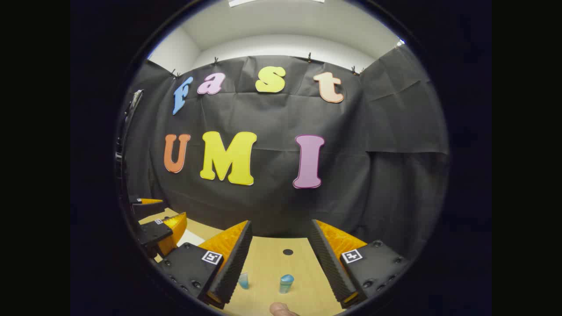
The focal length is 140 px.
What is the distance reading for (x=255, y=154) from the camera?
0.72 meters

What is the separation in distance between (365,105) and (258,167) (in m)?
0.89

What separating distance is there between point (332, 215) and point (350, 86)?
1013 millimetres

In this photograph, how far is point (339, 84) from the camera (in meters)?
0.78

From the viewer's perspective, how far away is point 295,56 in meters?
0.77

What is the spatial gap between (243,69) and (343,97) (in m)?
0.72

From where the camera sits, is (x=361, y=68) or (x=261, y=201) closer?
(x=261, y=201)

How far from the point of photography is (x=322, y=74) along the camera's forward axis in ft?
2.54

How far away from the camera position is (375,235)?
62.4cm

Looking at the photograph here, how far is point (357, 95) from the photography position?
2.566 feet

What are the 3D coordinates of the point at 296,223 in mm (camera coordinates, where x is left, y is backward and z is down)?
(-82, -731, 412)

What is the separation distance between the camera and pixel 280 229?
72.9 cm

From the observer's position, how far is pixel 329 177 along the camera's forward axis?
0.75m

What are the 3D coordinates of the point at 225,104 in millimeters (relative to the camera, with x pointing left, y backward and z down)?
(359, -747, -399)

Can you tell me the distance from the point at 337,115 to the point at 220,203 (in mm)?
910

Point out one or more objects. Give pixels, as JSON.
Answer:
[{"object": "blue-capped bottle", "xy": [286, 283]}, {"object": "suitcase", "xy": [188, 237]}]
